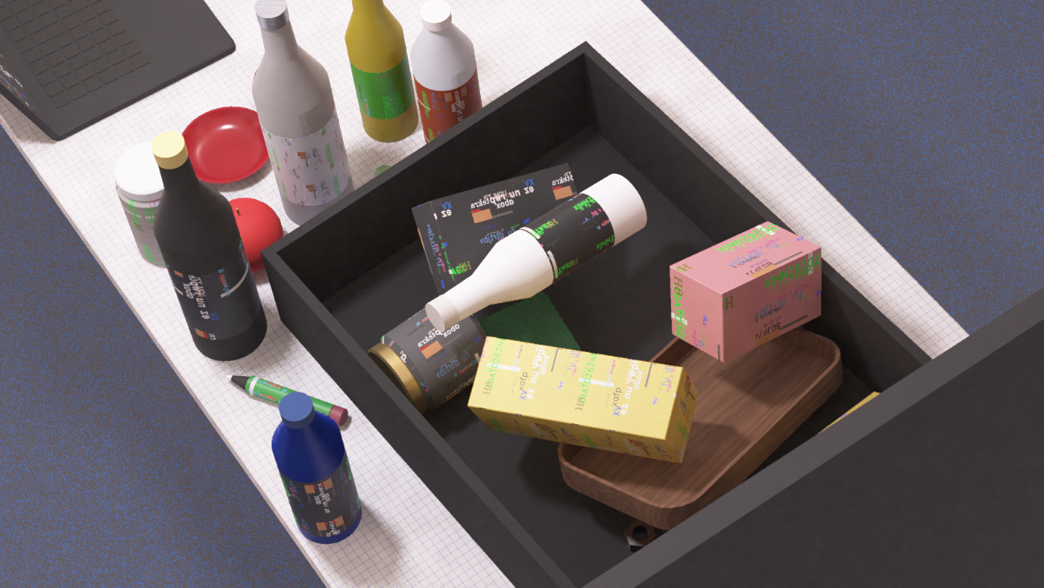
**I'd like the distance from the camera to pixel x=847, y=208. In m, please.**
Roughly 3.30 m

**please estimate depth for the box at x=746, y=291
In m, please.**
Roughly 1.98 m

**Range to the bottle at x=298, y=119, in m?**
Roughly 2.12 m

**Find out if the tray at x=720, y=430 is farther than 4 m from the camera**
Nope

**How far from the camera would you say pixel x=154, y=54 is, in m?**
Roughly 2.40 m

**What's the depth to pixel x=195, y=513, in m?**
Roughly 3.09 m

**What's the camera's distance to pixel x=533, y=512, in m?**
Roughly 2.05 m

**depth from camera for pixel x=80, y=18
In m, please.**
Roughly 2.43 m

